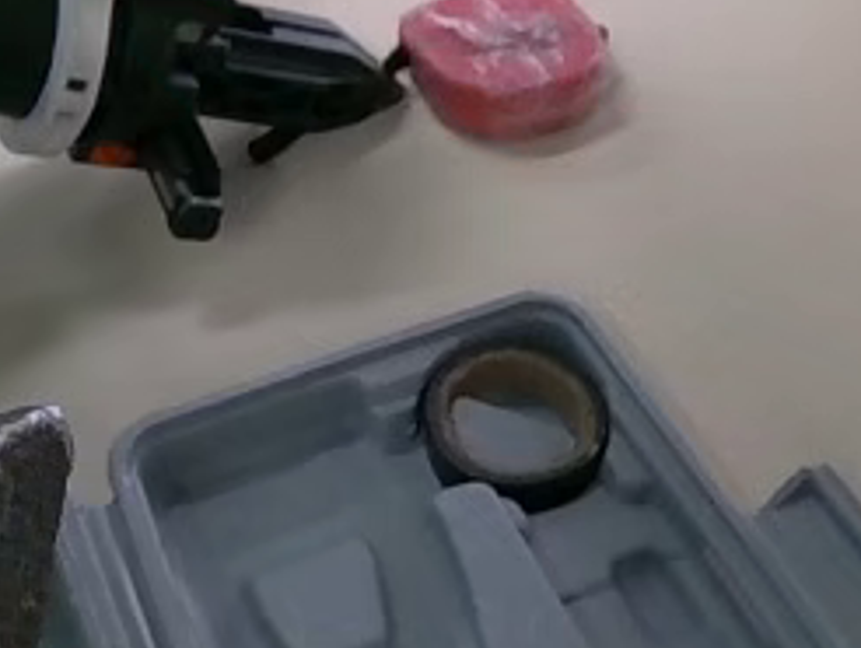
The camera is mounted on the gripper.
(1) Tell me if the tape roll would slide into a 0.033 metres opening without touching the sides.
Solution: No
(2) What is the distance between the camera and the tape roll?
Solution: 0.330 metres
